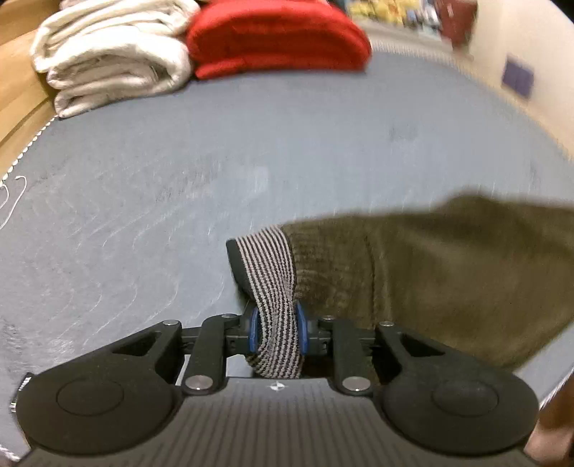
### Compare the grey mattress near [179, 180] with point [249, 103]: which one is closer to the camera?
the grey mattress near [179, 180]

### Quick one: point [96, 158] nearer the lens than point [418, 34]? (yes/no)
yes

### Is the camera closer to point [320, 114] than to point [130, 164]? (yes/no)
no

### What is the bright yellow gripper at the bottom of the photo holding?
The gripper is black, not yellow; it's at a dark cloth.

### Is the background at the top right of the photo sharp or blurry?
The top right of the background is blurry.

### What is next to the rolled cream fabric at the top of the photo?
A red folded fabric or cushion is next to it, on its right.

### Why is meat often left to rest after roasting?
So it keeps more of its juices when cut.

